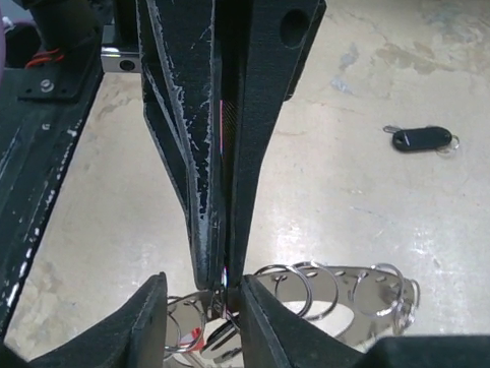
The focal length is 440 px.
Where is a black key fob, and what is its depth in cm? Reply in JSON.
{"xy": [432, 137], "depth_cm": 37.5}
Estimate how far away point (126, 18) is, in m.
0.163
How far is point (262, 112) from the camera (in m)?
0.124
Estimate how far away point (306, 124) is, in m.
0.407
